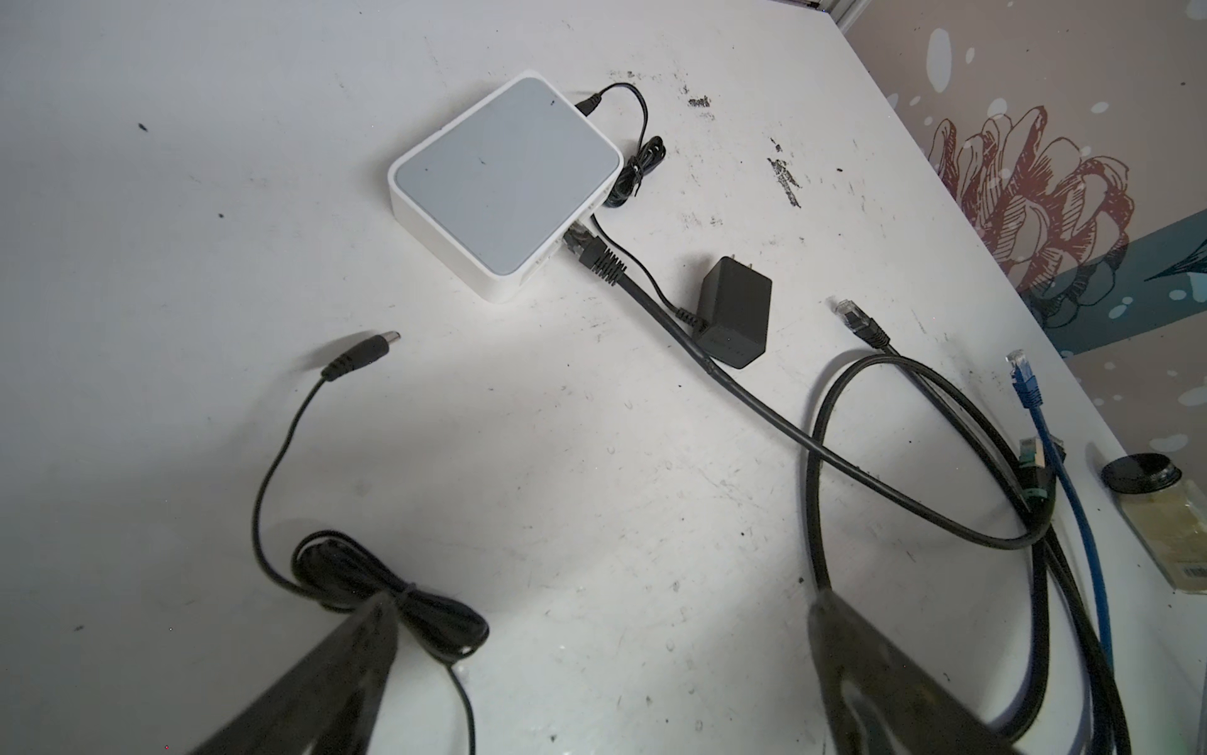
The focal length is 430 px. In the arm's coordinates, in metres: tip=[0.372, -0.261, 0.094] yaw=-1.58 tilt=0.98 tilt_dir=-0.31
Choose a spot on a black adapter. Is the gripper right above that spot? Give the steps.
Black adapter: pixel (735, 289)
Going straight down, the gripper lands at: (511, 605)
Error right in the image ≈ 0.107 m
Error up in the image ≈ 0.144 m
Image right, in the arm's axes = (cos(yaw), sin(yaw)) = (cos(-1.58), sin(-1.58)) = (-0.009, -1.000)
Image up, in the arm's axes = (-sin(yaw), cos(yaw)) = (1.000, -0.009)
Move = error right × image right + error up × image up = 0.107 × (-0.009, -1.000) + 0.144 × (1.000, -0.009) = (0.143, -0.108) m
New position = tip + move = (0.372, -0.261) + (0.143, -0.108) = (0.515, -0.369) m
Length of the move = √(0.143² + (-0.108)²) = 0.179 m
Lined up (within 0.02 m)? 0.179 ≥ 0.02, so no
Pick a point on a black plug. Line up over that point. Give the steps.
Black plug: pixel (371, 350)
Going straight down, the gripper lands at: (511, 605)
Error right in the image ≈ -0.064 m
Error up in the image ≈ 0.082 m
Image right, in the arm's axes = (cos(yaw), sin(yaw)) = (cos(-1.58), sin(-1.58)) = (-0.009, -1.000)
Image up, in the arm's axes = (-sin(yaw), cos(yaw)) = (1.000, -0.009)
Move = error right × image right + error up × image up = -0.064 × (-0.009, -1.000) + 0.082 × (1.000, -0.009) = (0.083, 0.063) m
New position = tip + move = (0.372, -0.261) + (0.083, 0.063) = (0.455, -0.198) m
Length of the move = √(0.083² + 0.063²) = 0.104 m
Lined up to begin with (within 0.02 m)? 0.104 ≥ 0.02, so no
